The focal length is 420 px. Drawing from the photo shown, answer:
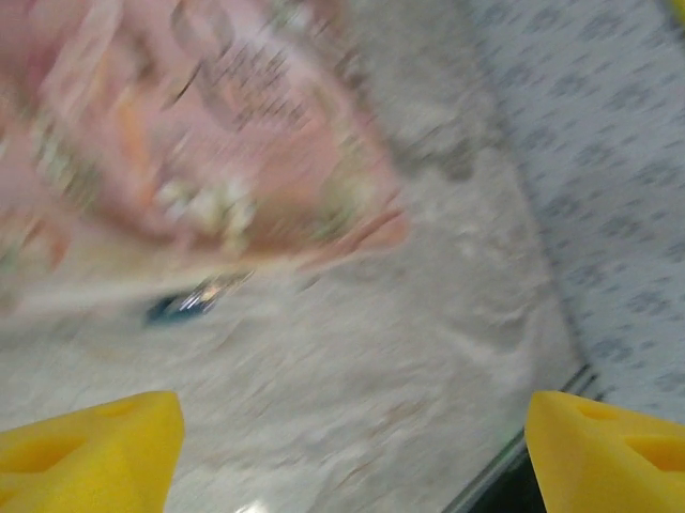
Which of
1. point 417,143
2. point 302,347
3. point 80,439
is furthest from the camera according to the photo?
point 417,143

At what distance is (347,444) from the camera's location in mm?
281

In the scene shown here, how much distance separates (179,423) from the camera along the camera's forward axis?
3.73 inches

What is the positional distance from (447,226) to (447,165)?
8.5 centimetres

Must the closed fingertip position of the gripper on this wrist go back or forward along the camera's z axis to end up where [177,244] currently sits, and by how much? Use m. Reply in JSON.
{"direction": "forward", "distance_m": 0.054}

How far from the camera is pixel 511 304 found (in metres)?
0.506

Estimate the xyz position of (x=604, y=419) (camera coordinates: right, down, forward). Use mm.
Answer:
(48, 29, 75)

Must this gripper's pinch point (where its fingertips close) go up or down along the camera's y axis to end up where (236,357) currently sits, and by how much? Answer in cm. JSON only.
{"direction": "down", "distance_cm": 2.4}

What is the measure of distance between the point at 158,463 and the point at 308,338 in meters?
0.200

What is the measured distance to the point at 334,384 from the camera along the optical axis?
0.945 feet

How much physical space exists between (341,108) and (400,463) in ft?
0.828

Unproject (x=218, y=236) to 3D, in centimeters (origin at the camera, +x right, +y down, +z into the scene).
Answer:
(-4.6, -0.8, 16.0)

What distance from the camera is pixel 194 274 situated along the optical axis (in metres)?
0.151

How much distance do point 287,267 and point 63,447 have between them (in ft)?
0.388

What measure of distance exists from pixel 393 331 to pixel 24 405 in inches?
9.66

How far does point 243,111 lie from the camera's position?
0.186 m

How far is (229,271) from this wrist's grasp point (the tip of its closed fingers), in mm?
87

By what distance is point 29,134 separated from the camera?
0.124m

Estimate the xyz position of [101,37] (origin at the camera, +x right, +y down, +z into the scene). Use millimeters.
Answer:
(-85, -78, 148)

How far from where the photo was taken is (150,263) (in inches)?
5.47

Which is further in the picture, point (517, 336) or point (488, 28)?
point (488, 28)

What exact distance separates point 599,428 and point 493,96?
72.3 centimetres

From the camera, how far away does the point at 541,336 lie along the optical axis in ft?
1.773

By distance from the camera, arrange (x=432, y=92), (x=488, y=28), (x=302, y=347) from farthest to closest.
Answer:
(x=488, y=28) → (x=432, y=92) → (x=302, y=347)

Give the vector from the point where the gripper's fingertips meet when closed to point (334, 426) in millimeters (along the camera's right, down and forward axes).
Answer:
(-6, 79, 185)

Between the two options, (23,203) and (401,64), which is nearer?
(23,203)

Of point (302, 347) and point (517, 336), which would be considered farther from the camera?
point (517, 336)
